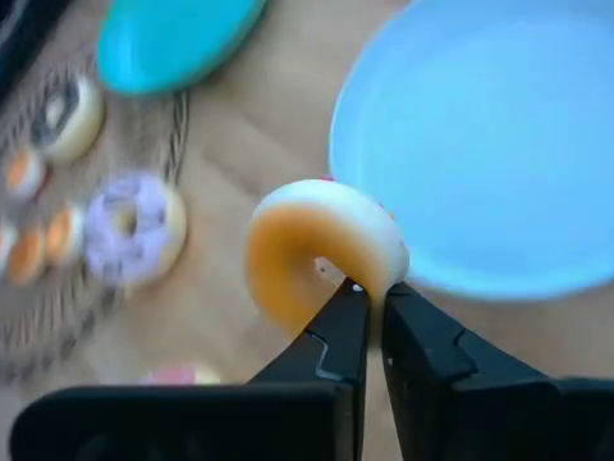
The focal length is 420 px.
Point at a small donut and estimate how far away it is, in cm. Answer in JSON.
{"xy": [68, 121], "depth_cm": 38.5}
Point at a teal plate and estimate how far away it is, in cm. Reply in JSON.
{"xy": [168, 39], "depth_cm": 39.3}
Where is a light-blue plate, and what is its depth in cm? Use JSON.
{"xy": [540, 127], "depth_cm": 20.4}
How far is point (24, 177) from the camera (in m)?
0.407
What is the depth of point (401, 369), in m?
0.082
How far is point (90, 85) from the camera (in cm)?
40.8
